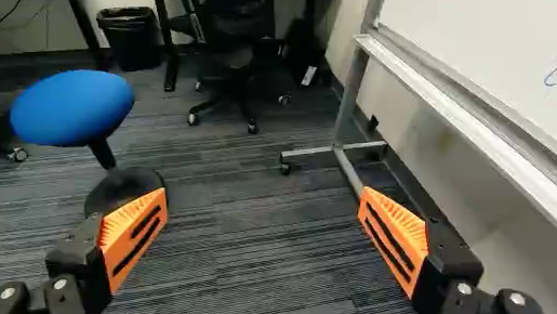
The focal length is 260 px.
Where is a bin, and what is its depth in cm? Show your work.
Pixel: (129, 28)
Edge pixels: (108, 42), (156, 34)
Size in pixels = sqrt((156 - 108)^2 + (42 - 34)^2) = 49 px
Actual size: about 34.3 cm
Distance = focal length * actual size / size in pixels = 260 * 34.3 / 49 = 182.0 cm
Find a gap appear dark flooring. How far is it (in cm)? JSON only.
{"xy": [263, 285], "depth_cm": 90.9}
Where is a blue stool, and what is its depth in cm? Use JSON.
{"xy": [73, 108], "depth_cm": 68.9}
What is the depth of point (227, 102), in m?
1.761
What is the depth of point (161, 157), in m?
1.359
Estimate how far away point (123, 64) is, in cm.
200.8
